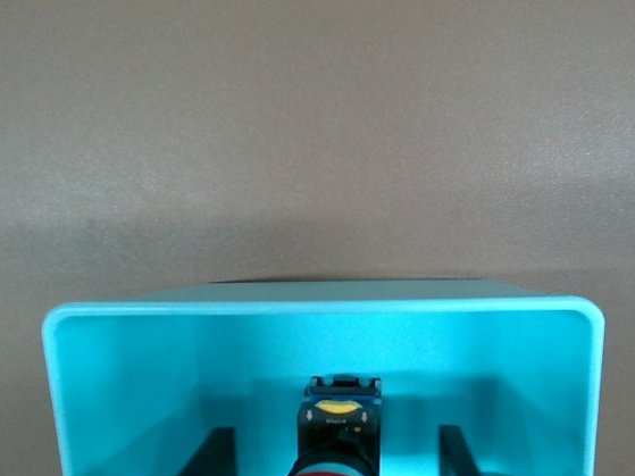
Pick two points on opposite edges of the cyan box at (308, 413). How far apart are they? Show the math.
Real size ≈ 14.0 cm
Edge pixels: (56, 416), (596, 410)
Apparent size = √((596 − 56)² + (416 − 410)²) = 540 px
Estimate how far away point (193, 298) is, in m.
0.122
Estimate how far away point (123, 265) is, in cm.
18.0
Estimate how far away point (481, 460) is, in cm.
18.8
